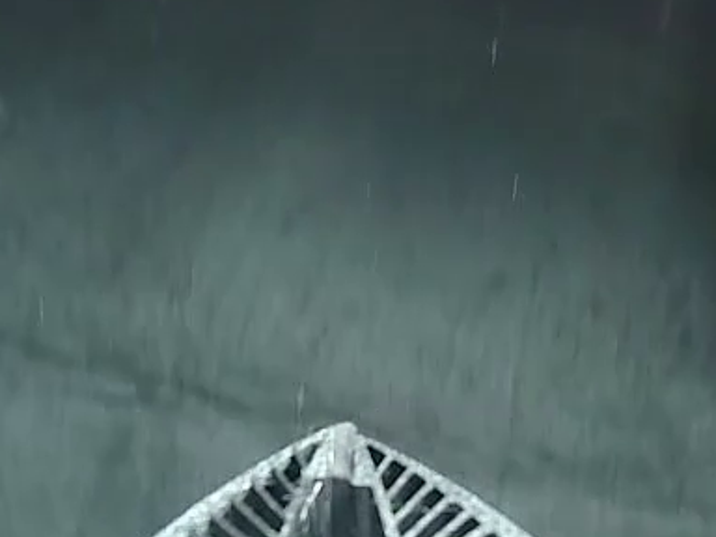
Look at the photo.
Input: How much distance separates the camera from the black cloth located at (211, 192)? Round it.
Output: That's 25 centimeters.
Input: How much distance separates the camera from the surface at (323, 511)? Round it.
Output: That's 12 centimeters.
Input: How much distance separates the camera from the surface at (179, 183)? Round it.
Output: That's 25 centimeters.
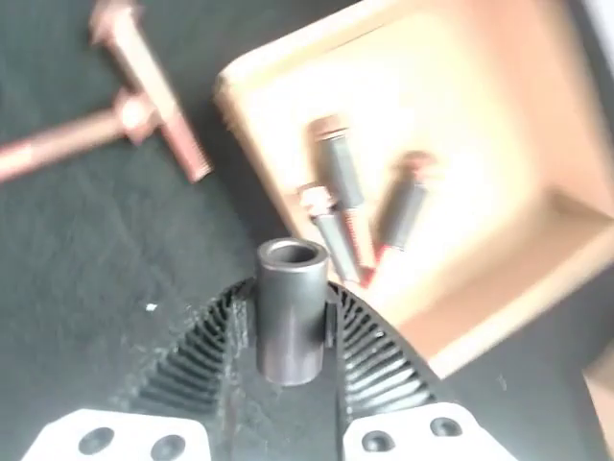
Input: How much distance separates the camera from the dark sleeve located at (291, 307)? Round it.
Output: That's 11 centimeters.
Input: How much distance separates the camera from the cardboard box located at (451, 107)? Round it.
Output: That's 25 centimeters.
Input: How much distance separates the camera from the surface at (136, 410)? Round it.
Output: That's 8 centimeters.
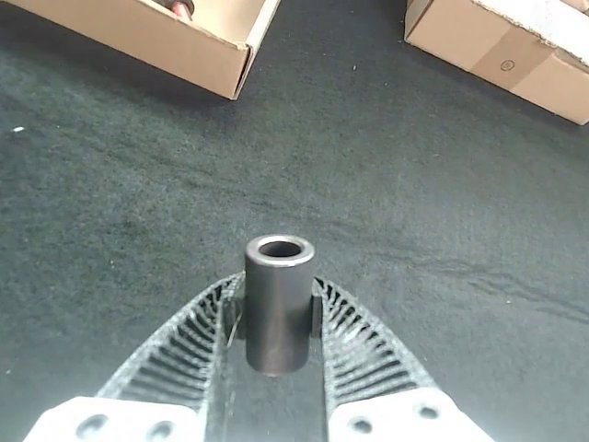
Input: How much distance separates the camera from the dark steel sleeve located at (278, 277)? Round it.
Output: That's 11 centimeters.
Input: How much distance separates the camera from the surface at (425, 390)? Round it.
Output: That's 8 centimeters.
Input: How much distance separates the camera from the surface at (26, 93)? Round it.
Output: That's 20 centimeters.
